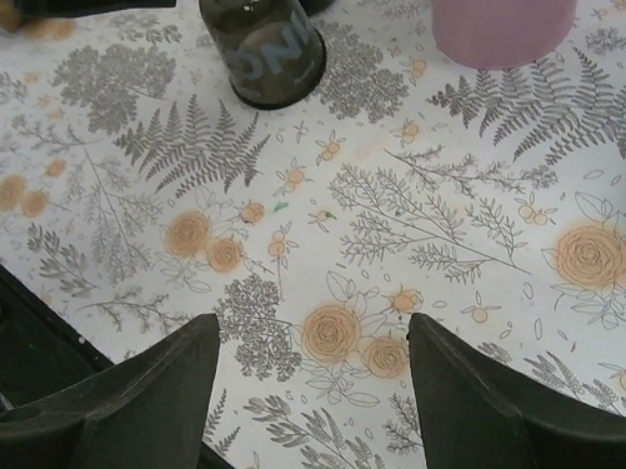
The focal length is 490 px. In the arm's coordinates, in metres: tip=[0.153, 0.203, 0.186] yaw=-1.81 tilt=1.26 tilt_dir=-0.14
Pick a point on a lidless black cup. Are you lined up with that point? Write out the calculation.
Lidless black cup: pixel (264, 35)
Spot straight below the gripper: (396, 394)
Gap right in the picture ≈ -0.072 m
Gap up in the picture ≈ 0.245 m
Picture right, in the arm's axes = (cos(yaw), sin(yaw)) = (cos(-1.81), sin(-1.81)) = (-0.237, -0.972)
Picture up, in the arm's axes = (-sin(yaw), cos(yaw)) = (0.972, -0.237)
Move = gap right × picture right + gap up × picture up = -0.072 × (-0.237, -0.972) + 0.245 × (0.972, -0.237) = (0.255, 0.012) m
Goal = tip + move = (0.153, 0.203) + (0.255, 0.012) = (0.408, 0.215) m
Length of the move = √(0.255² + 0.012²) = 0.255 m
Lined up (within 0.02 m)? 0.255 ≥ 0.02, so no
